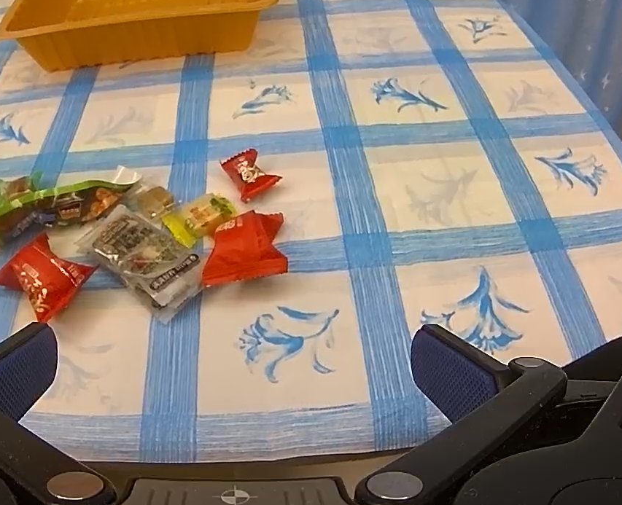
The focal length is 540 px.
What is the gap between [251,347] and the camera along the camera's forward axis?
29.9 cm

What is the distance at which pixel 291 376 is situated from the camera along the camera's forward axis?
0.287 metres

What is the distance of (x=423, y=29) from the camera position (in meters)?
0.523

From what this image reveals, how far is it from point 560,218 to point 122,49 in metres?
0.410

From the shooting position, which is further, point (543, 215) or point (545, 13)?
point (545, 13)

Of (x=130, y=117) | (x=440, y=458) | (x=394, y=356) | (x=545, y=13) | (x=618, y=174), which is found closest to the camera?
(x=440, y=458)

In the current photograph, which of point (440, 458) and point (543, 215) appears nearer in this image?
point (440, 458)

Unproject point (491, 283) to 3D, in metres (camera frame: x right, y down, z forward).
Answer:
(0.111, 0.020, 0.323)

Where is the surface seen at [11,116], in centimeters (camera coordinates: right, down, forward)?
(-27.8, -12.5, 44.3)

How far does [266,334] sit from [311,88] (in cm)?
24.3

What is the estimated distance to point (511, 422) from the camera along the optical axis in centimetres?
7.5

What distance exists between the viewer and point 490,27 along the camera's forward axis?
1.731 feet

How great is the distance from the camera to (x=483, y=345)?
0.296 metres

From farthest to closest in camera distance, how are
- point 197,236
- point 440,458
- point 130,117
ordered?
point 130,117
point 197,236
point 440,458

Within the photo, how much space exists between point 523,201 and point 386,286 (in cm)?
12.7

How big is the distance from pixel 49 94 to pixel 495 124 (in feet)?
1.339

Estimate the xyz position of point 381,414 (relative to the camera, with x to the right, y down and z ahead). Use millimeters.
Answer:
(38, 83, 271)

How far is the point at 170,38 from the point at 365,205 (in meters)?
0.256

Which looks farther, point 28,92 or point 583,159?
point 28,92

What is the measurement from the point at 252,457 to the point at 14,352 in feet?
0.596

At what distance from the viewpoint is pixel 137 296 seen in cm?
31.9

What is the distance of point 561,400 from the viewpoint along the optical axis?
85mm

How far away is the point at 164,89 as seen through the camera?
462mm
